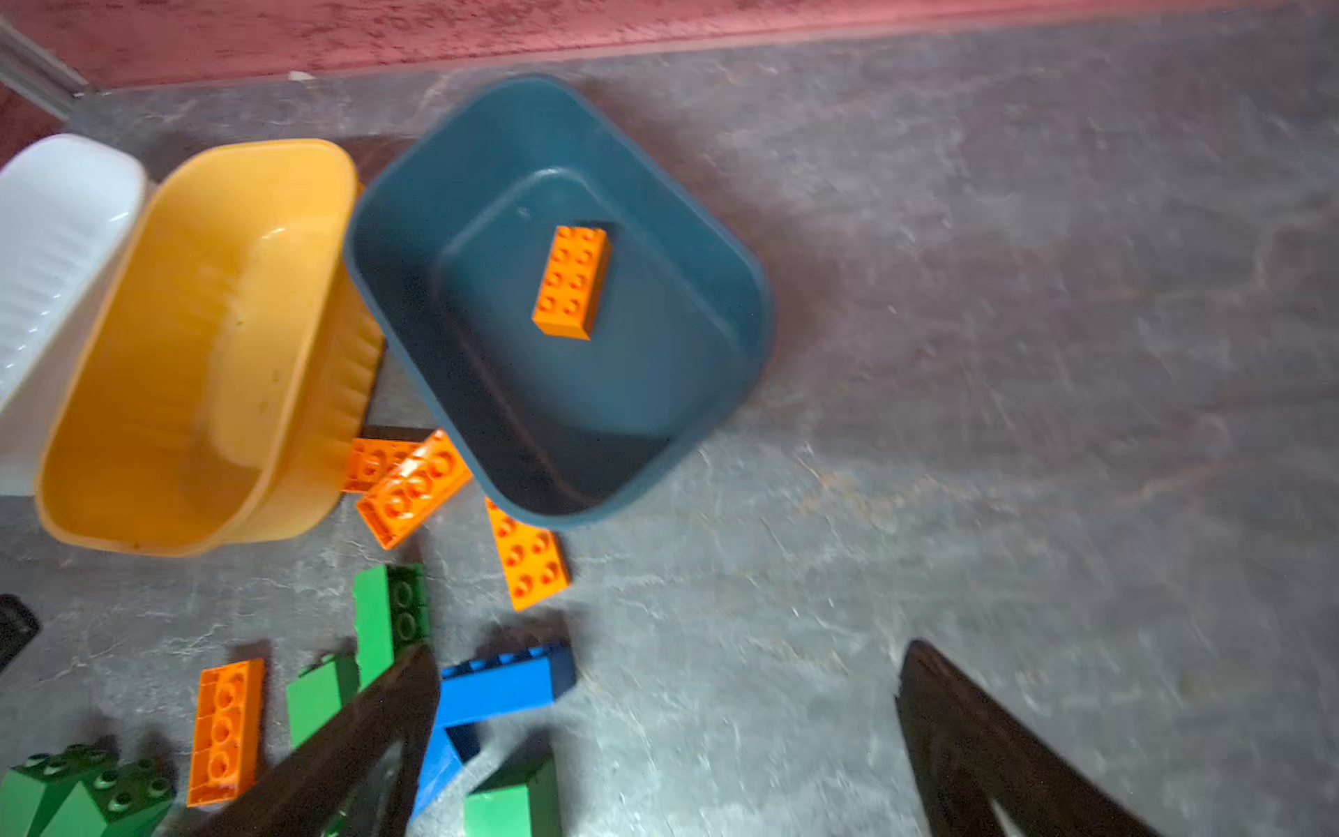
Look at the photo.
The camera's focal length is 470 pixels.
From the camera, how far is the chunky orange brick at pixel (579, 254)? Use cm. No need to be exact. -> around 29cm
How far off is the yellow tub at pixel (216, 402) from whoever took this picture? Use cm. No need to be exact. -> around 34cm
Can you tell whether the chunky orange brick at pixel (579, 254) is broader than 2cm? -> yep
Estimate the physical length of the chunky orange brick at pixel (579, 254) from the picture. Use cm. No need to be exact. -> around 7cm
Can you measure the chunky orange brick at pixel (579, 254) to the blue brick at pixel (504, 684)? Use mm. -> around 224mm
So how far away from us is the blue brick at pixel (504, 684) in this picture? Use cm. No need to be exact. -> around 23cm
